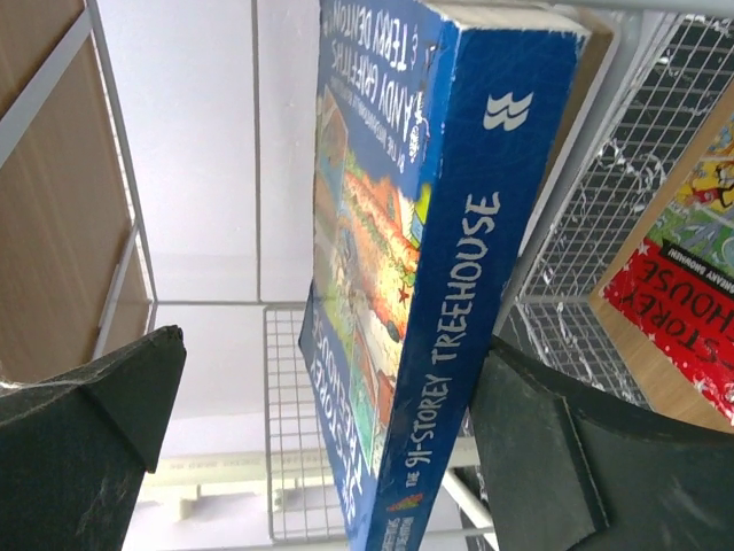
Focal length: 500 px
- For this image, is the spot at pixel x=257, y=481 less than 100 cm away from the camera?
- yes
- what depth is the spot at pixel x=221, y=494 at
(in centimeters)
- ~78.6 cm
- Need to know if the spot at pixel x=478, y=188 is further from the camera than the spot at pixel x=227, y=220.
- no
